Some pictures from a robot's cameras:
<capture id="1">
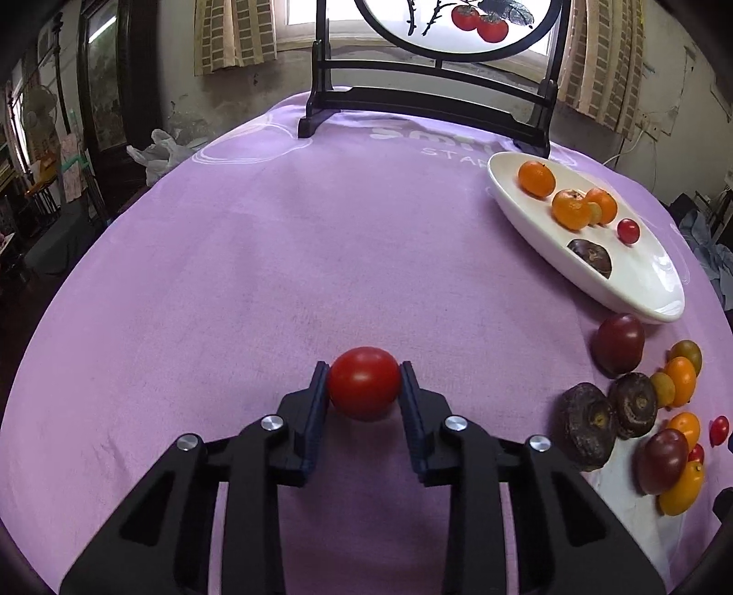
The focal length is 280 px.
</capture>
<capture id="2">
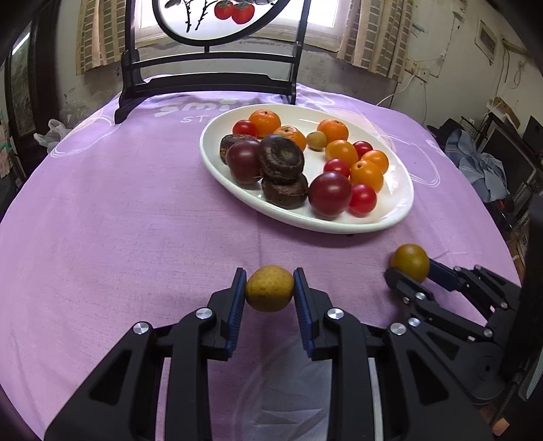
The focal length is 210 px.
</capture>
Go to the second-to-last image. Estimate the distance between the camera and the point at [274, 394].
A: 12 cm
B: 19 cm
A: 12 cm
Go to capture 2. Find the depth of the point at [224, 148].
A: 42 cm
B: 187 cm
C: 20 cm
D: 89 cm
C: 20 cm
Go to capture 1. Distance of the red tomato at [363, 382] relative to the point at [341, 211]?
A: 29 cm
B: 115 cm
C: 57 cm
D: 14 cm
D: 14 cm
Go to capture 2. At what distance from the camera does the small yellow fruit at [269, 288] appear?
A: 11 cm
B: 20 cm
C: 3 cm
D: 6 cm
A: 11 cm
